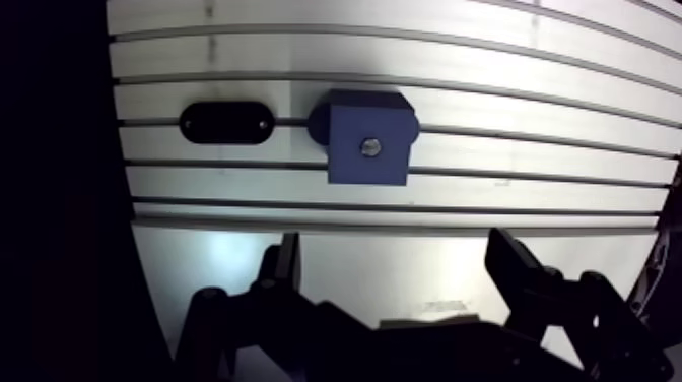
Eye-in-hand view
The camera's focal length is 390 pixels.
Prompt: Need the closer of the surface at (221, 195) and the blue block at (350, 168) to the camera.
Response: The blue block at (350, 168)

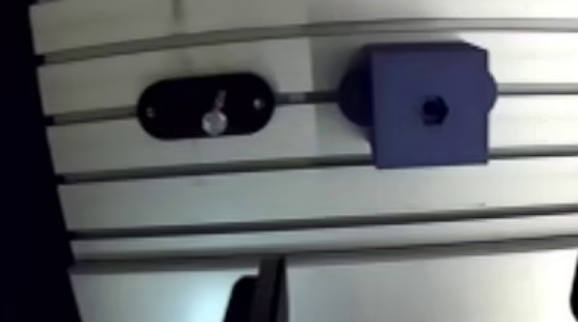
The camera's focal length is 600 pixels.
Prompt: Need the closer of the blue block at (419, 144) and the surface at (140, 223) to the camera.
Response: The blue block at (419, 144)

